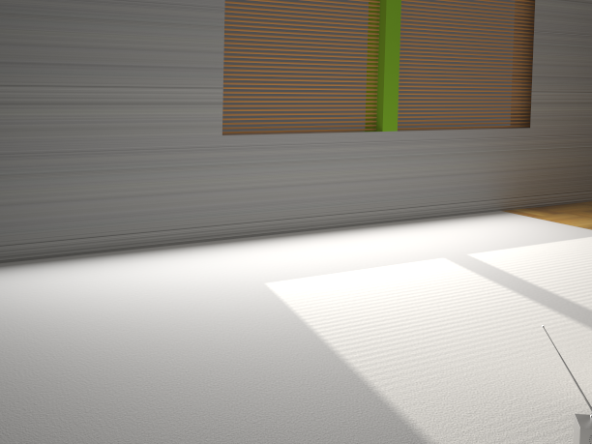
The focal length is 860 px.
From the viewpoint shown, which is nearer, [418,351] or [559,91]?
[418,351]

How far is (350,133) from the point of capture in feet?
19.4

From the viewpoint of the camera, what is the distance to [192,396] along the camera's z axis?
2983mm

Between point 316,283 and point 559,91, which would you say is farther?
point 559,91

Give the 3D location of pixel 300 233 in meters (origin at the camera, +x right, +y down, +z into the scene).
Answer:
(0.03, 0.07, 5.77)

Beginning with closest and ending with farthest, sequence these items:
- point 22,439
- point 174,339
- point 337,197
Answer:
point 22,439 < point 174,339 < point 337,197

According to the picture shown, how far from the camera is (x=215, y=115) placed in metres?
5.36

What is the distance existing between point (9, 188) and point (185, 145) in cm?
104

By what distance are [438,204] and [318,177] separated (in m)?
1.13

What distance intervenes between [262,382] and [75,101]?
2449 millimetres

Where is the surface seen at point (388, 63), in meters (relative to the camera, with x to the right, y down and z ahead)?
(0.66, -1.13, 5.99)

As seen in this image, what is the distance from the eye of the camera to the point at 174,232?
5347 millimetres

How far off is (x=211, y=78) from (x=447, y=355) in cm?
262

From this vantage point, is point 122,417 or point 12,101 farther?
point 12,101

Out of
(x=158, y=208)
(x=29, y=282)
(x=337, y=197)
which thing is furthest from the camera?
(x=337, y=197)

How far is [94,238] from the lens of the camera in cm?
509

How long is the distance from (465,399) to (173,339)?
1.24 metres

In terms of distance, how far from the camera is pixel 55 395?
2993 mm

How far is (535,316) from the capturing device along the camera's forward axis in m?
3.91

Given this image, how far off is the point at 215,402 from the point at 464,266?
233 cm

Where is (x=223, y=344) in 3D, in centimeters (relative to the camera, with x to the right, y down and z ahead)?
(-28, 48, 351)

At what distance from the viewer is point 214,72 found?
530 centimetres

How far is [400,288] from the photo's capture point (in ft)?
14.4
